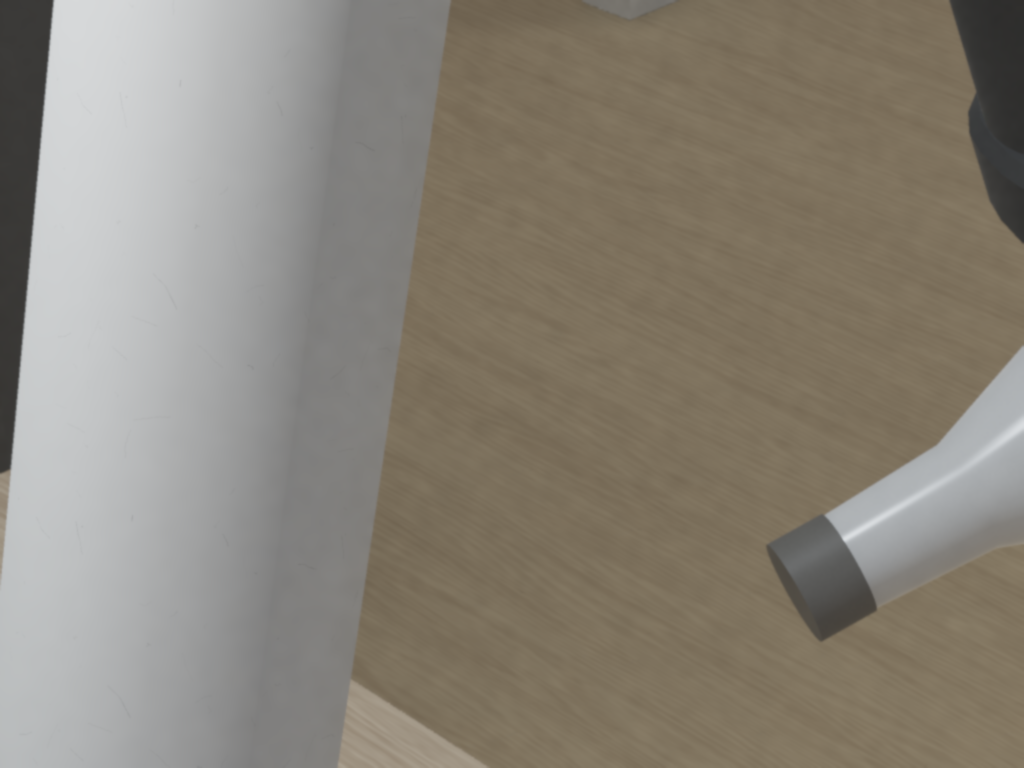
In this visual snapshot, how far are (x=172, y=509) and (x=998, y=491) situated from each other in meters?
0.282

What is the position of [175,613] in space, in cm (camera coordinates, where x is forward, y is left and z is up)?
(58.9, 6.7, -4.6)

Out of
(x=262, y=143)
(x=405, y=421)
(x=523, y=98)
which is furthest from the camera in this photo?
(x=523, y=98)

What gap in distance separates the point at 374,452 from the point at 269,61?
0.097 m

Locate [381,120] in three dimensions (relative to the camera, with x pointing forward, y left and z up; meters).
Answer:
(0.561, 0.025, 0.050)

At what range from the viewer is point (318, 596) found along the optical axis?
60.2 centimetres

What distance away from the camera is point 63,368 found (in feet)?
1.900

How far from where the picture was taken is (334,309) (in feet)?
1.878

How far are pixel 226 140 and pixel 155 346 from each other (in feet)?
0.147

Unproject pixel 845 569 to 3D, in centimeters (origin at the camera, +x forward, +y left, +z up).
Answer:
(78.3, -8.8, -4.9)

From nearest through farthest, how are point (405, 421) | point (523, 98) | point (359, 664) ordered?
point (359, 664), point (405, 421), point (523, 98)

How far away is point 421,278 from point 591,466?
1.429 ft

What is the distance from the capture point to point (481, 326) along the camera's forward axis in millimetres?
3177

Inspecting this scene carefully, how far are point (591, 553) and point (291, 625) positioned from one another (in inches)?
86.67

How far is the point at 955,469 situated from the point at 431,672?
1.874m

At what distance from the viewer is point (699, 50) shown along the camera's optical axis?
378.6 cm

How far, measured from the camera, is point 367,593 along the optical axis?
2.746 m

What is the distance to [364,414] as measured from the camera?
592 mm

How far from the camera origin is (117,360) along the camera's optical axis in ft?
1.871

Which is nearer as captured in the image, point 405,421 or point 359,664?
point 359,664

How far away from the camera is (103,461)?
0.580 m
